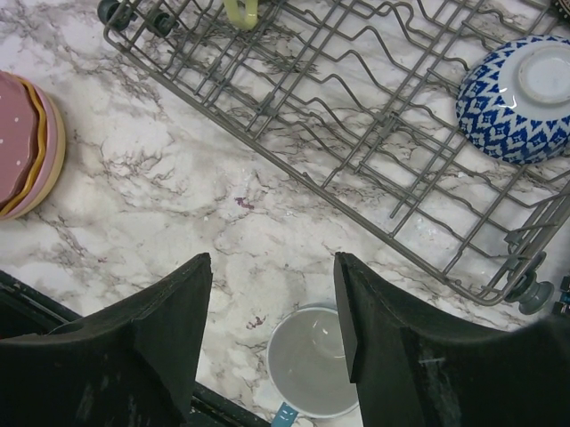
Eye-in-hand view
Given the blue-white patterned bowl at (513, 98) and the rack at (296, 77), the object closer to the gripper's fingertips is the blue-white patterned bowl.
The side of the image the blue-white patterned bowl at (513, 98) must move toward to reach the mug at (244, 22) is the left.
Along the image's vertical axis, the mug at (244, 22) is displaced from the blue-white patterned bowl at (513, 98) in this direction: up.
